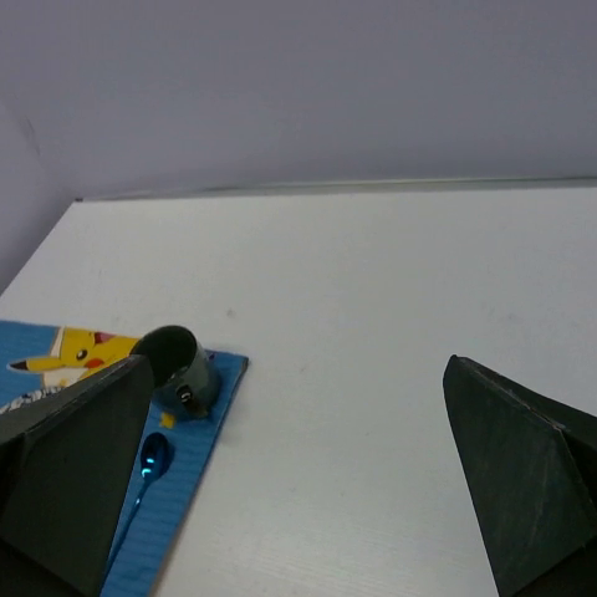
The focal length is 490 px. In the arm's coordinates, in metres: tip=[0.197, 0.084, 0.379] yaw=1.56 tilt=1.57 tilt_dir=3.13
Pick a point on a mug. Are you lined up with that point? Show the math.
Mug: pixel (187, 376)
Going straight down, the gripper lands at: (409, 596)
Gap right in the image ≈ -0.206 m
Gap up in the image ≈ 0.208 m
Image right, in the arm's axes = (cos(yaw), sin(yaw)) = (cos(1.56), sin(1.56)) = (0.011, 1.000)
Image up, in the arm's axes = (-sin(yaw), cos(yaw)) = (-1.000, 0.011)
Move = gap right × image right + gap up × image up = -0.206 × (0.011, 1.000) + 0.208 × (-1.000, 0.011) = (-0.210, -0.204) m
Goal = tip + move = (0.197, 0.084) + (-0.210, -0.204) = (-0.013, -0.120) m
Distance to move = √((-0.210)² + (-0.204)²) = 0.293 m
Lined up (within 0.02 m)? 0.293 ≥ 0.02, so no
